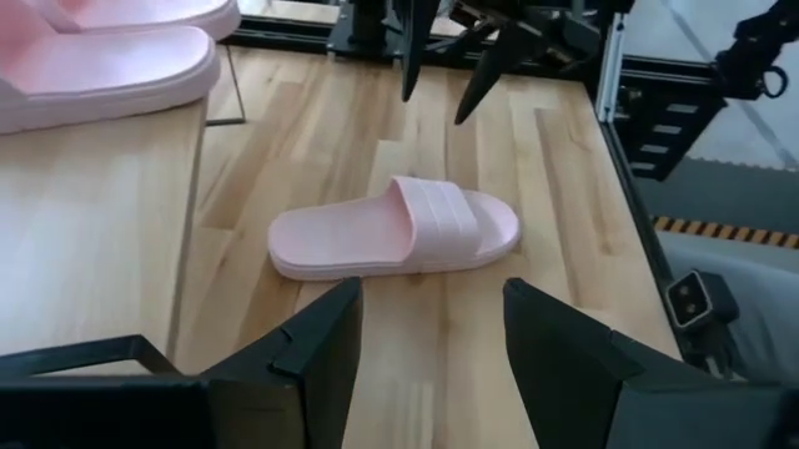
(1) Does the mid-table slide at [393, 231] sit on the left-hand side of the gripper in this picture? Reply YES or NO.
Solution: YES
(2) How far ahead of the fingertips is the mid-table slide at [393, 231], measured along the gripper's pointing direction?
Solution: About 293 millimetres along the axis.
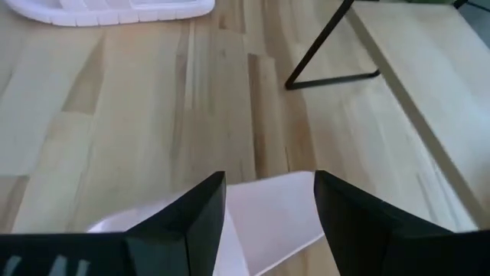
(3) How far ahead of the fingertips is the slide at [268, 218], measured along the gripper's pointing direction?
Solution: About 114 millimetres along the axis.
